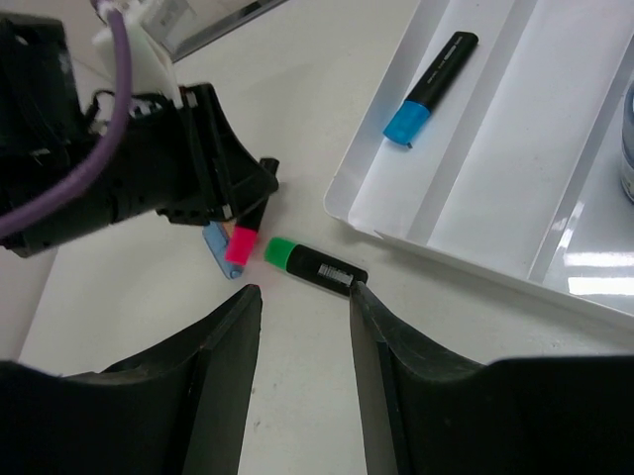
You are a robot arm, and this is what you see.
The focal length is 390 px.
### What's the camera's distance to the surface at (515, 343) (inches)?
9.2 inches

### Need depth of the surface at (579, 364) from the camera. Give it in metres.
0.033 metres

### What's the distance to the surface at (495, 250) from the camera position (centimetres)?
25.6 centimetres

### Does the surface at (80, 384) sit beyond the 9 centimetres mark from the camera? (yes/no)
no

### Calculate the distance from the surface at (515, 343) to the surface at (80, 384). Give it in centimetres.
24.5 centimetres

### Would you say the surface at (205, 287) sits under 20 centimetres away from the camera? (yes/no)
no

